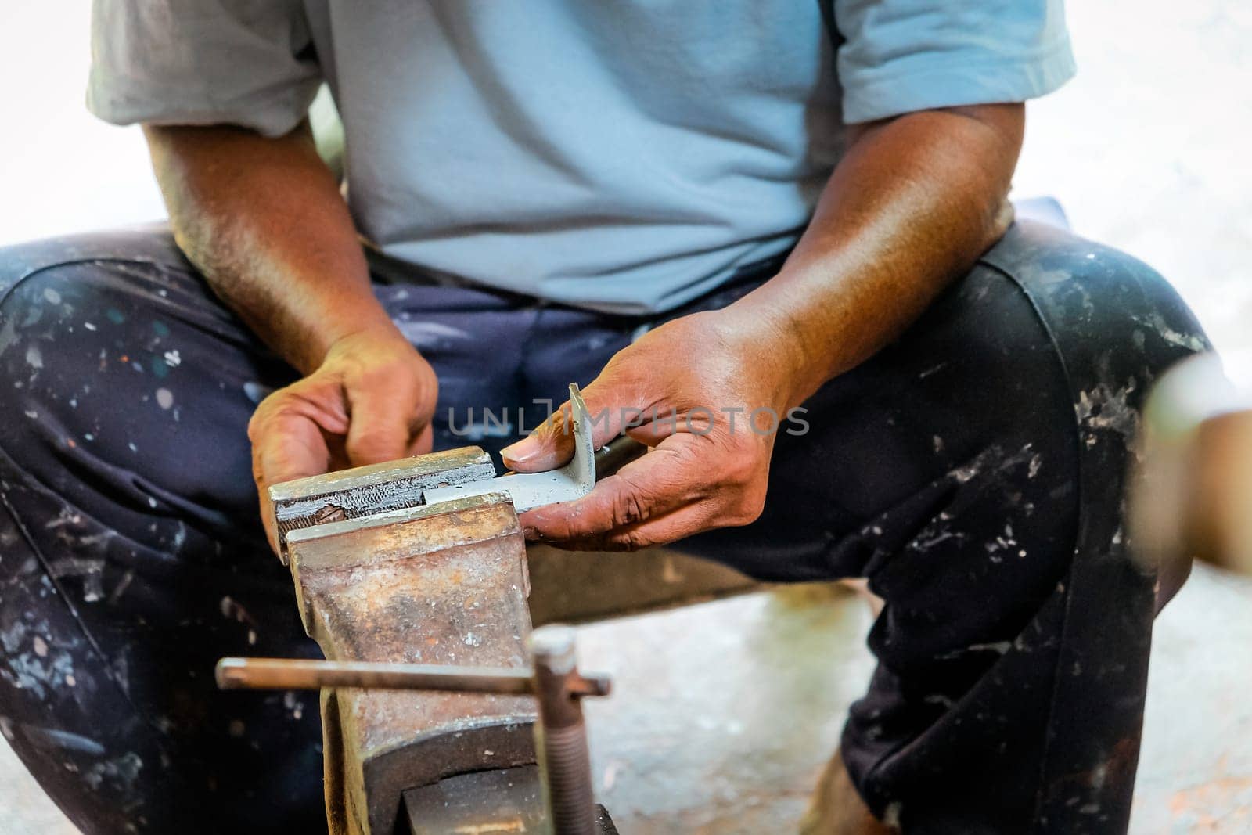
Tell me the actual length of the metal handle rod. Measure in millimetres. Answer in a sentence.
The longest visible dimension of the metal handle rod is 175 millimeters.
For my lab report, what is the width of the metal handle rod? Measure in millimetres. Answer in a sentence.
From the image, the width of the metal handle rod is estimated at 12 millimeters.
